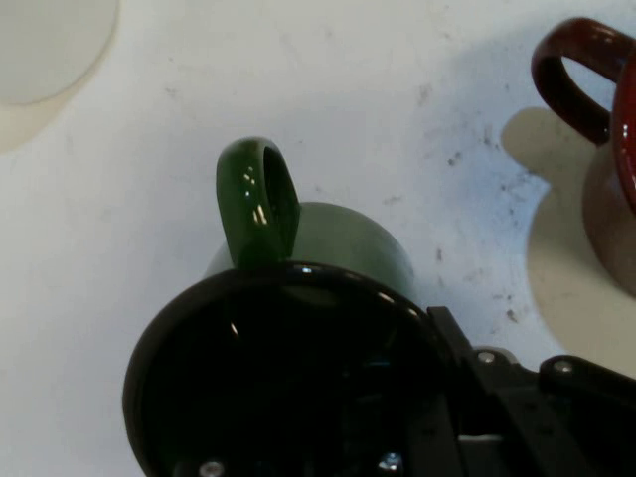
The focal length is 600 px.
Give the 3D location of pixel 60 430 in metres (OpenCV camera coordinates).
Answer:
(-0.118, 0.089, 0.279)

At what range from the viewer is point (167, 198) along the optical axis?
0.286m

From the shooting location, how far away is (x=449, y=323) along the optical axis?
161 mm

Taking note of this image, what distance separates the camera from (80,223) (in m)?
0.296

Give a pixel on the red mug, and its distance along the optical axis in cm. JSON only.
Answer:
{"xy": [600, 140], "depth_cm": 22.2}

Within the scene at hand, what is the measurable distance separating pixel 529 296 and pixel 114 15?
243 mm

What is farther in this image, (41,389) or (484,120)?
(41,389)

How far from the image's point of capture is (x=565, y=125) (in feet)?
0.798

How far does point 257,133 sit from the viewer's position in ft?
0.916

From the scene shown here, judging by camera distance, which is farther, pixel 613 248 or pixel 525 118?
pixel 525 118

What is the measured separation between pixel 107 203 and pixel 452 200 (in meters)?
0.164

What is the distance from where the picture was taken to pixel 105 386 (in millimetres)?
277

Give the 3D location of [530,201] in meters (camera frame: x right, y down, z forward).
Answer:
(0.085, -0.015, 0.242)

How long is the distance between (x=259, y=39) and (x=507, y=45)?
113 millimetres

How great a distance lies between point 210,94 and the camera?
0.953 feet

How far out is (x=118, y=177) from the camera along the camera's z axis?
295 millimetres

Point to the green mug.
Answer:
(298,298)

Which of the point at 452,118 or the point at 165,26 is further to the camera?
the point at 165,26

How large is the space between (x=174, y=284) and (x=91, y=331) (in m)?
0.046
